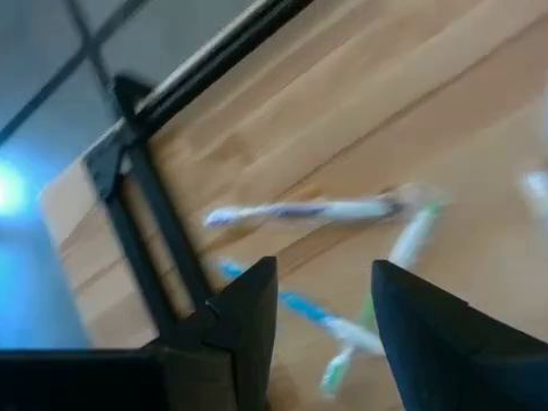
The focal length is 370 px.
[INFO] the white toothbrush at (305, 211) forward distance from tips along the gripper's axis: 0.220 metres
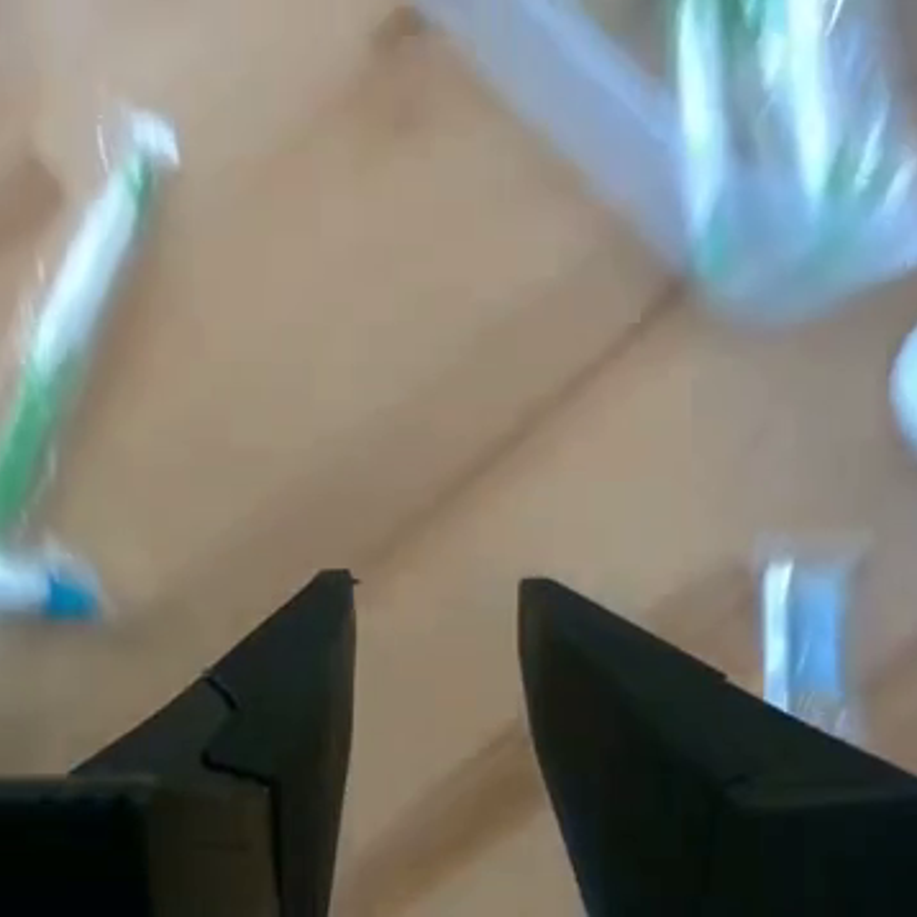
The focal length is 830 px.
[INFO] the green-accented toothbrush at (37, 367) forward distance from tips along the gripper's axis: 0.134 metres
